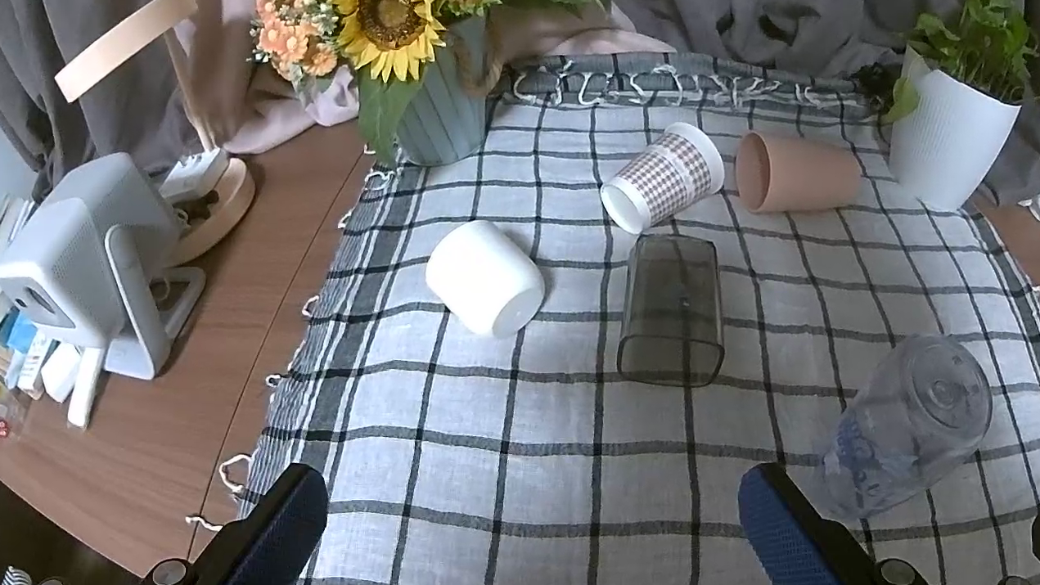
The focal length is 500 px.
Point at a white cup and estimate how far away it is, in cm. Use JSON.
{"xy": [477, 269], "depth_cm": 33.4}
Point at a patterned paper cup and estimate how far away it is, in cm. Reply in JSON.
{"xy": [682, 166], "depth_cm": 38.6}
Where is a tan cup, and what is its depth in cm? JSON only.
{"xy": [781, 173], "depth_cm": 37.0}
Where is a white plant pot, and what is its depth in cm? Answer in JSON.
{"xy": [945, 147], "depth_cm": 35.0}
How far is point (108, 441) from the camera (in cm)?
35.2
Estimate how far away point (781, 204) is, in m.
0.392
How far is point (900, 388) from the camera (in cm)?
18.1
